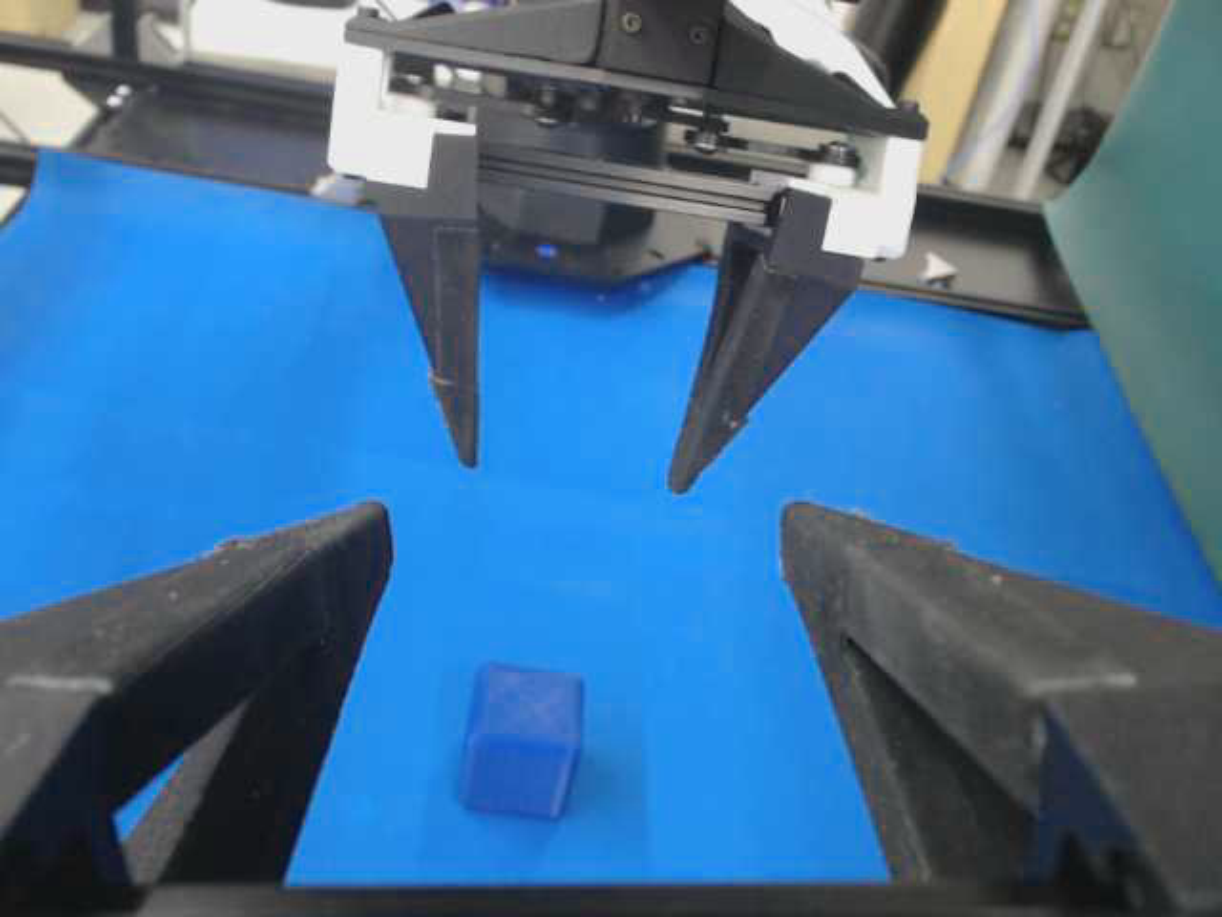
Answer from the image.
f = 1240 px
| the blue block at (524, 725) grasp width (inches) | 1.6 |
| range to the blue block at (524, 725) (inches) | 16.9 |
